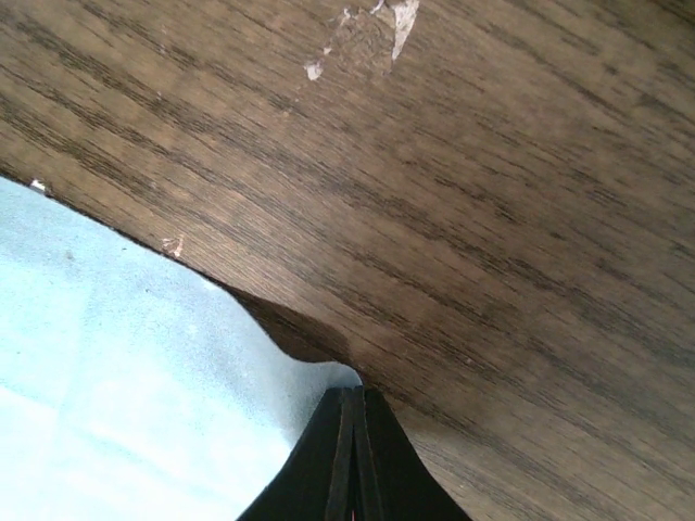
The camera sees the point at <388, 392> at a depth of 9.5 cm.
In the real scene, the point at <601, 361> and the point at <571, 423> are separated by 1.6 cm, point to point.
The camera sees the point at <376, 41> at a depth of 7.6 cm.
